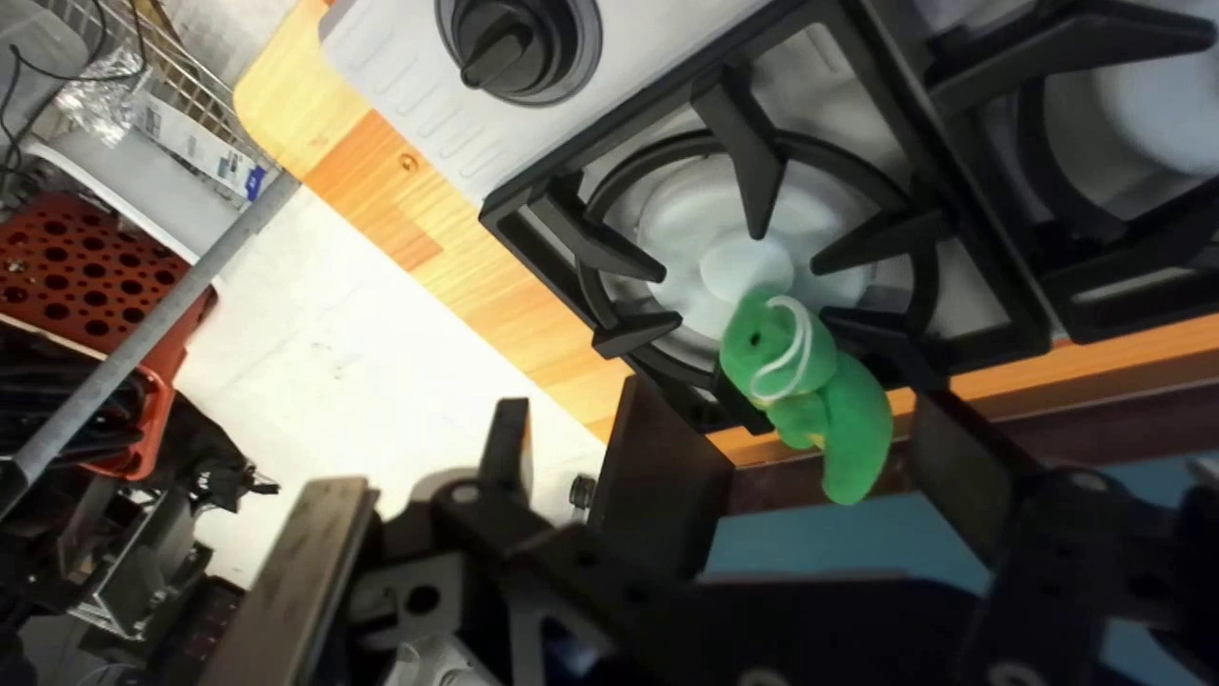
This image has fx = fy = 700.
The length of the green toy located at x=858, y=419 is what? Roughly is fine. roughly 7 centimetres
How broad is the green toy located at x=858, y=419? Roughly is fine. roughly 3 centimetres
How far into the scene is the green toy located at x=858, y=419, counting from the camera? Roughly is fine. roughly 21 centimetres
